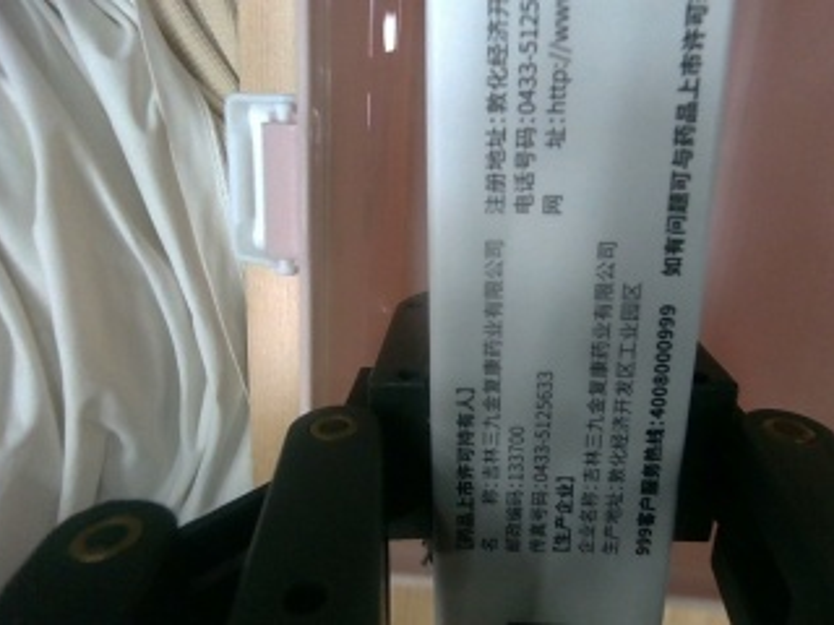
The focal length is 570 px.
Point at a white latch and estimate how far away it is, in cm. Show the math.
Location: (264, 183)
Edge pixels: (261, 94), (267, 263)
Apparent size = √((267 − 261)² + (263 − 94)²) = 169 px
Physical size ≈ 4.0 cm
Depth = focal length × physical size ÷ apparent size = 570 × 4.0 ÷ 169 = 13.5 cm
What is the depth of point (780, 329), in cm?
26.8
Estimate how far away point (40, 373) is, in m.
0.247
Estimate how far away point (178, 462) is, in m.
0.328
